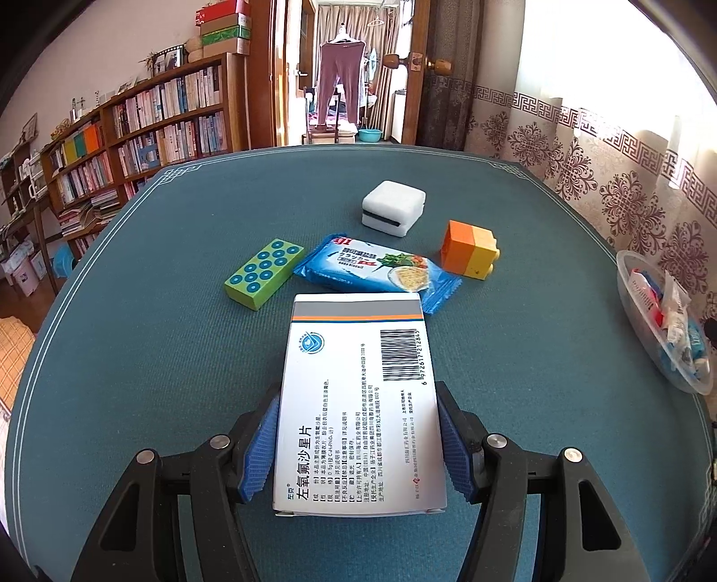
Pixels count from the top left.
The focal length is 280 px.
How far apart are the surface at (213,192) and the surface at (510,408) in real space, point to point?
A) 39.4 cm B) 27.1 cm C) 18.7 cm
A)
Which is closer: the surface at (434,546), the surface at (510,408)?
A) the surface at (434,546) B) the surface at (510,408)
A)
Checking: how far is the surface at (219,529) from my camera right now?
A) 9.8 cm B) 15.2 cm C) 4.1 cm D) 6.4 cm
C)
What distance separates the surface at (561,163) from the camera?
A) 40.5 cm B) 11.5 cm C) 26.6 cm D) 17.5 cm
A)
